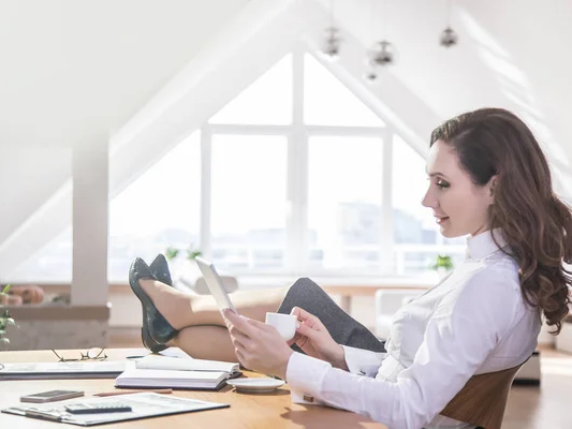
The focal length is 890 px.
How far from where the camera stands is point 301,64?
932cm

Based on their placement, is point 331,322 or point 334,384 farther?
point 331,322

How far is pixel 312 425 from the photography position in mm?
1520

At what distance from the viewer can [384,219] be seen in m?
9.55

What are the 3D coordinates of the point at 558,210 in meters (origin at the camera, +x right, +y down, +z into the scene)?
(0.53, -0.01, 1.74)

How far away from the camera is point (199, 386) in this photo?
1840mm

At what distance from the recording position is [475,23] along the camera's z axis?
21.1 ft

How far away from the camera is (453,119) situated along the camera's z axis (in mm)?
1829

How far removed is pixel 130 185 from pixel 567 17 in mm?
4826

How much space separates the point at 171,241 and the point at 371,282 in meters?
2.08

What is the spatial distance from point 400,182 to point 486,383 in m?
7.85

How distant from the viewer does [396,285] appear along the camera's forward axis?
29.2 feet

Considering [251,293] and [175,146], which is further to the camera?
[175,146]

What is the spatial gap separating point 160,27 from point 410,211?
541 centimetres

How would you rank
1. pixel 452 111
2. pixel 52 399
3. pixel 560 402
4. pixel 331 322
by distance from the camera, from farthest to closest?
pixel 452 111, pixel 560 402, pixel 331 322, pixel 52 399

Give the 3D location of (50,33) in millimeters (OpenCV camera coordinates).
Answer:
(-1195, -920, 4528)

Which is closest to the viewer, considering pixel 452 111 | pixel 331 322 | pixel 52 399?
pixel 52 399

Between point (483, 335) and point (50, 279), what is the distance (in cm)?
741

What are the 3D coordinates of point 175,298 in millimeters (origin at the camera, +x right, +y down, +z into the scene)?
(-311, 237, 2511)

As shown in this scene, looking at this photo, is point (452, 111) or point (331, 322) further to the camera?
point (452, 111)

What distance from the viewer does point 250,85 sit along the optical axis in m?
9.28

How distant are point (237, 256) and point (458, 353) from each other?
775 centimetres

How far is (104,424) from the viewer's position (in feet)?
4.75
